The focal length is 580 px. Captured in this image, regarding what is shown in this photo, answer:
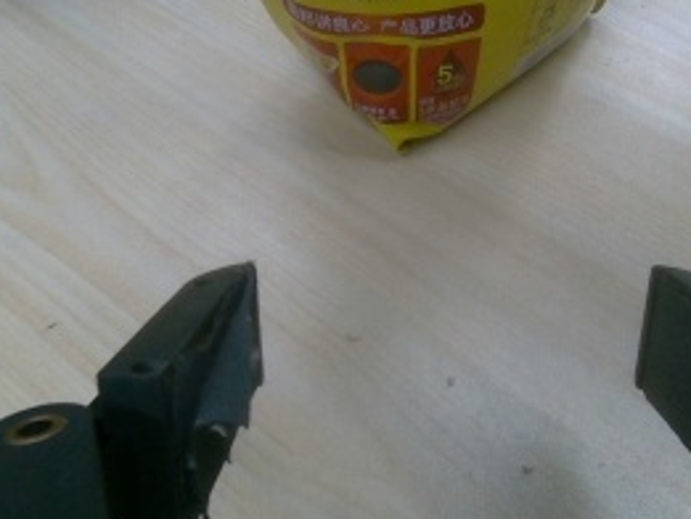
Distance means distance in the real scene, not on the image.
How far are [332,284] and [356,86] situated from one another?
0.175 ft

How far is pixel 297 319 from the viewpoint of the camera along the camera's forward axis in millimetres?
148

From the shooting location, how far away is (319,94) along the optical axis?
18.6cm

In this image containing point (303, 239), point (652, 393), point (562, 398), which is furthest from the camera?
point (303, 239)

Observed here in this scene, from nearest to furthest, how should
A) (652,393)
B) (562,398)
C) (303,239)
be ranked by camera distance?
(652,393) < (562,398) < (303,239)

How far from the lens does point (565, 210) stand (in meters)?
0.156

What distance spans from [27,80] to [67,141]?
0.034 metres

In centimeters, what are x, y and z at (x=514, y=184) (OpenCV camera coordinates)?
(4.9, -2.2, 16.2)

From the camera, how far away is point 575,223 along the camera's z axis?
0.505 ft

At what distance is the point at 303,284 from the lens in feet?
0.500

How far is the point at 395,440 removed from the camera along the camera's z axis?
131 mm

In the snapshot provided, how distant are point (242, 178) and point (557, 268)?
93mm

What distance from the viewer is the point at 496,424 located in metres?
0.130

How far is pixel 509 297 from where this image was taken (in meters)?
0.145

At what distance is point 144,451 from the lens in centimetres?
6.7

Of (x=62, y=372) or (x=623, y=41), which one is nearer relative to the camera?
(x=62, y=372)

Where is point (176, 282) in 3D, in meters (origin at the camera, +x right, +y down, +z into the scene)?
(-0.044, 0.006, 0.156)

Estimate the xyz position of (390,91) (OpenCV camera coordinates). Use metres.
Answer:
(0.012, -0.044, 0.151)

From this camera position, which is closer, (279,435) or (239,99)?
(279,435)

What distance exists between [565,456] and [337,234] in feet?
0.263

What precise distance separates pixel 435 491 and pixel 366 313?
45 mm

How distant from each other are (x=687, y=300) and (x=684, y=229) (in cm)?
8.1

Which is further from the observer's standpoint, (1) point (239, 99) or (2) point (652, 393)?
(1) point (239, 99)
